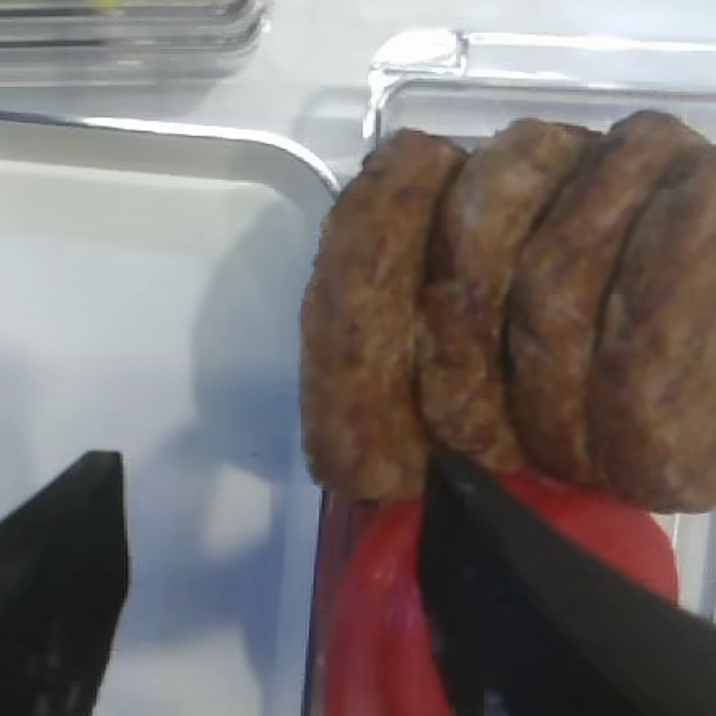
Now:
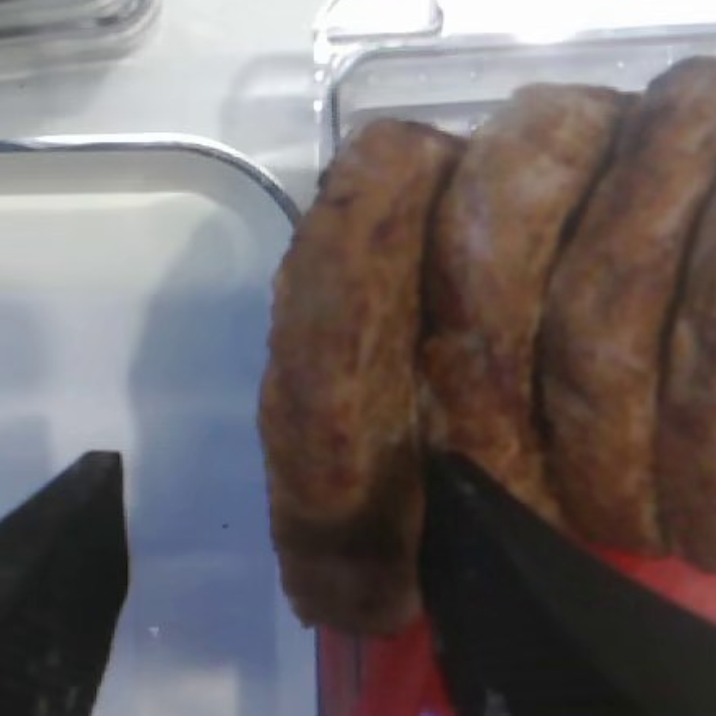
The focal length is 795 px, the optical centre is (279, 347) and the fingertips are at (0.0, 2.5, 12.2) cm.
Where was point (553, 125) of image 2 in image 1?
[533, 143]
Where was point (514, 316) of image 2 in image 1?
[490, 270]
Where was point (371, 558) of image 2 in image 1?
[368, 423]
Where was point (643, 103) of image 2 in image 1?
[603, 137]
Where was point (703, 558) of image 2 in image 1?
[622, 482]
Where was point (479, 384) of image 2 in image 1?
[460, 319]
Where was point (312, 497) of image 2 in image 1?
[331, 369]
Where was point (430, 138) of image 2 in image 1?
[446, 146]
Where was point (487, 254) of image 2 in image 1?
[476, 224]
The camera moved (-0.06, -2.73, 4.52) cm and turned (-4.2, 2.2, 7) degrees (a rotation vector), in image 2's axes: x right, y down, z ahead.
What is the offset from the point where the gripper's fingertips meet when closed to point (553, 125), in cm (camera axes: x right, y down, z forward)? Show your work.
Same point in image 1: (533, 143)
Lens distortion: small
Corrected for the turn = (533, 143) rotated by (4.2, -2.2, -7) degrees = (475, 54)
Parallax in x = 475 - 553 = -78 px
Pixels from centre = 475 - 279 = 196 px
Depth = (focal length * move right - pixels from centre * move ahead) / parallax = (795 * (-0.06) - 196 * 4.52) / (-78) = (-47.7 - 885.92) / (-78) = -933.62 / (-78) = 12.0 cm
Right of the camera = (x - centre x) * depth / focal length = (553 - 279) * 12.0 / 795 = 4.1 cm
Down from the camera = (y - centre y) * depth / focal length = (125 - 347) * 12.0 / 795 = -3.4 cm
From the fingertips = (right, down, depth) - fingertips = (4.1, -3.4, 12.0) - (0.0, 2.5, 12.2) = (4.1, -5.9, -0.2) cm
Between the fingers? no
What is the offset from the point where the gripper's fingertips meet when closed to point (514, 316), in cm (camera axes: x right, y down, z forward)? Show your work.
Same point in image 1: (490, 270)
Lens distortion: small
Corrected for the turn = (490, 270) rotated by (4.2, -2.2, -7) degrees = (445, 188)
Parallax in y = 188 - 316 = -128 px
Pixels from centre = 188 - 347 = -159 px
Depth = (focal length * move down - pixels from centre * move ahead) / parallax = (795 * (-2.73) - (-159) * 4.52) / (-128) = (-2170.35 - (-718.68)) / (-128) = -1451.67 / (-128) = 11.3 cm
Right of the camera = (x - centre x) * depth / focal length = (514 - 279) * 11.3 / 795 = 3.3 cm
Down from the camera = (y - centre y) * depth / focal length = (316 - 347) * 11.3 / 795 = -0.4 cm
From the fingertips = (right, down, depth) - fingertips = (3.3, -0.4, 11.3) - (0.0, 2.5, 12.2) = (3.3, -2.9, -0.9) cm
Between the fingers? no
